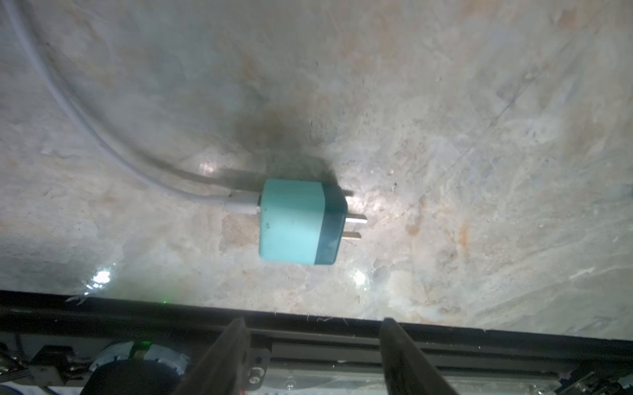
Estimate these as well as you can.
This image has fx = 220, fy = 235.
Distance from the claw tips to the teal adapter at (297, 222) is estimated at 0.048 m.
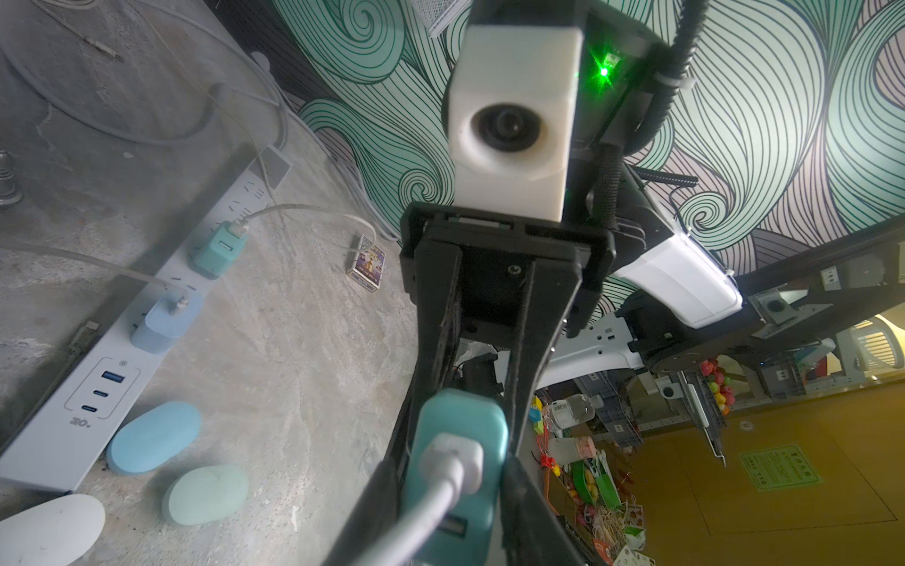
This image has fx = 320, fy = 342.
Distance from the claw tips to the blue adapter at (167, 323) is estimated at 0.273 m.
